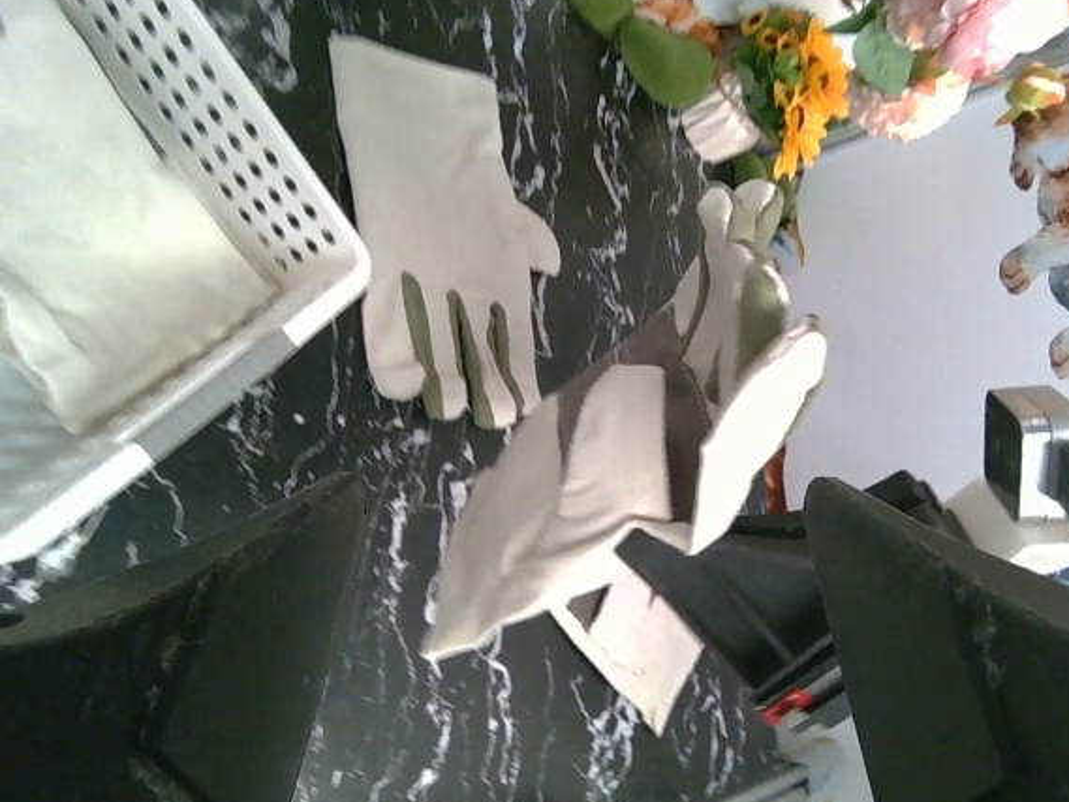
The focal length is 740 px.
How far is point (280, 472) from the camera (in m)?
0.41
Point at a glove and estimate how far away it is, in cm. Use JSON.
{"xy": [453, 243], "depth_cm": 51.3}
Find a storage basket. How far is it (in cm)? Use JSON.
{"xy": [170, 64], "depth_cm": 34.0}
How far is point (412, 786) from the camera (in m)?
0.44
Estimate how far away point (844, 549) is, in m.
0.13
